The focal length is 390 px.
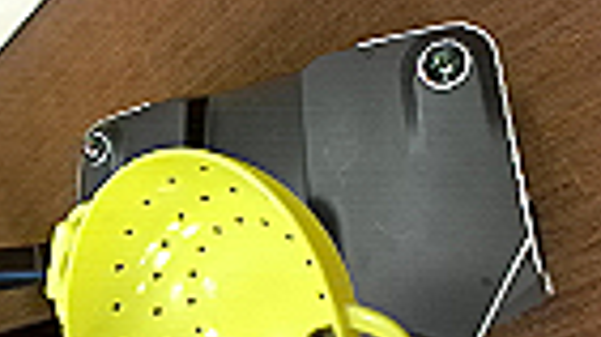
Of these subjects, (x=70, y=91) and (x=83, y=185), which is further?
(x=70, y=91)

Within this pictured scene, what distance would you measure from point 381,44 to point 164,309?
1.285 ft

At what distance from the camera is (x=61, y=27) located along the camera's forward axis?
1147 mm

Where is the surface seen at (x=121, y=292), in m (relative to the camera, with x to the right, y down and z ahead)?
(-0.078, 0.054, 0.170)

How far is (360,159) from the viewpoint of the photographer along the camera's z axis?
1.474 ft

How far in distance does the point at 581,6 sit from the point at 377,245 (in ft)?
1.687

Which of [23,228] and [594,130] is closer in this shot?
[594,130]

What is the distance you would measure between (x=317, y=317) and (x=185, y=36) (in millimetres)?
922

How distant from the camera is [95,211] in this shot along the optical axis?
15.9 cm

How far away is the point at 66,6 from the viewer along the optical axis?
114.3 cm

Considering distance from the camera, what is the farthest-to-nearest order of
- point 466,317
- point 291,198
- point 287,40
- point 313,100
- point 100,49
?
1. point 100,49
2. point 287,40
3. point 313,100
4. point 466,317
5. point 291,198

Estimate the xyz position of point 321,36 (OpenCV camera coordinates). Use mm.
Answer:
(44, -269, 787)

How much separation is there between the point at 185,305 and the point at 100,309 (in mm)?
35

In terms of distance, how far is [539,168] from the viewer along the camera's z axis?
60.2cm

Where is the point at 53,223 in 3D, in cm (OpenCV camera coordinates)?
(-70.4, 15.9, 111.4)

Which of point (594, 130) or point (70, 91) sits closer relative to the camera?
point (594, 130)

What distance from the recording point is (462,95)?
1.344ft

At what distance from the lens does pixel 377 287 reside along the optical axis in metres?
0.417

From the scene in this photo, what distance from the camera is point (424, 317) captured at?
0.391m

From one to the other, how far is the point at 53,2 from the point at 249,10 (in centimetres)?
70.5

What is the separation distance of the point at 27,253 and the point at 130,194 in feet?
3.405

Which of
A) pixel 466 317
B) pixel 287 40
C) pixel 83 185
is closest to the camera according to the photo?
pixel 466 317

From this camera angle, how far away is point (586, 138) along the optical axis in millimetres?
578
